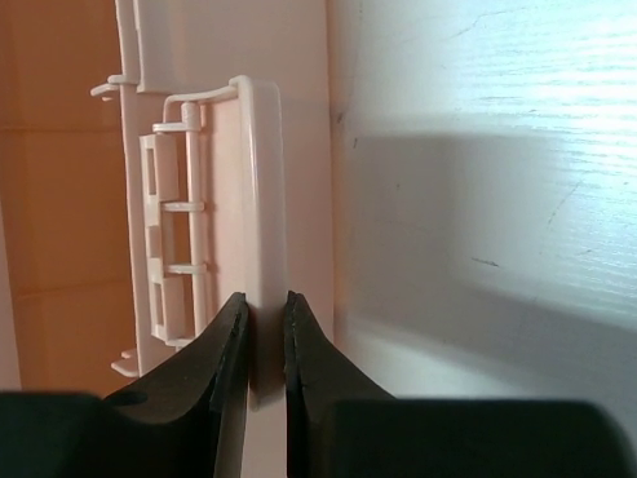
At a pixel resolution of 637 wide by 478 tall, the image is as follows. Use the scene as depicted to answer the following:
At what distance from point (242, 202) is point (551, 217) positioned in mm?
107

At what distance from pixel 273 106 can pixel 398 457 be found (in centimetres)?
10.9

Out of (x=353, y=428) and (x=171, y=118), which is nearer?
(x=353, y=428)

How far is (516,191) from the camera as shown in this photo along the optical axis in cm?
18.3

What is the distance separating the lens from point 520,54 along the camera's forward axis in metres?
0.177

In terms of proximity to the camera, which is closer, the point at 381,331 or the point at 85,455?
the point at 85,455

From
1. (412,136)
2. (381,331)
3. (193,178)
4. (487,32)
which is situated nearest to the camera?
(193,178)

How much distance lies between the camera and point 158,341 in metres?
0.163

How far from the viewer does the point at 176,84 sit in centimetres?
16.7

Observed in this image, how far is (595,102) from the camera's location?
0.162 meters

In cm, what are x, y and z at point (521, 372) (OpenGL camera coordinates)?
(7.5, -4.9, -18.9)

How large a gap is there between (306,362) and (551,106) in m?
0.130

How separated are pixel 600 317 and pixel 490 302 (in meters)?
0.038

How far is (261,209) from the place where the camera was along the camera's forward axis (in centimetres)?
12.7

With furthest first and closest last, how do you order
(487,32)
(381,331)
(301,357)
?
(381,331) > (487,32) > (301,357)

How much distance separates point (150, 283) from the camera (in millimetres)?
157

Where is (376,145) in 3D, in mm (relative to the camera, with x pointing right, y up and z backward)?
(25, 41, -225)

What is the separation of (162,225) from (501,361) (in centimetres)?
13.4

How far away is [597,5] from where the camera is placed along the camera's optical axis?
15.9 cm

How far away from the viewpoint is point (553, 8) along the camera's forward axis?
0.550 ft

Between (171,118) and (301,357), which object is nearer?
(301,357)

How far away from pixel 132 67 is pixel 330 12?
11.0cm

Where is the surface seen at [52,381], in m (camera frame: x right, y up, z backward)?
(-0.115, -0.062, -0.211)
